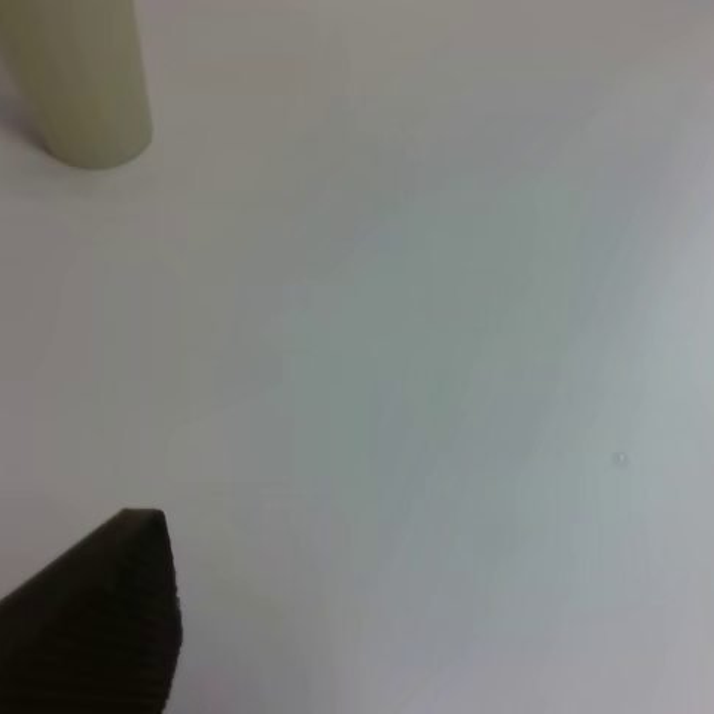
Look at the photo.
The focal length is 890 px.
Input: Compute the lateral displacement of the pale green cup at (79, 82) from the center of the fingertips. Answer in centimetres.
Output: left by 18.3
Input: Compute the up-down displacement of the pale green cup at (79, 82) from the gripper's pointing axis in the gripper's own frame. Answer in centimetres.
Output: up by 3.4
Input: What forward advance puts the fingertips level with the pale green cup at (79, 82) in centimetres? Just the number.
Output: 33.6
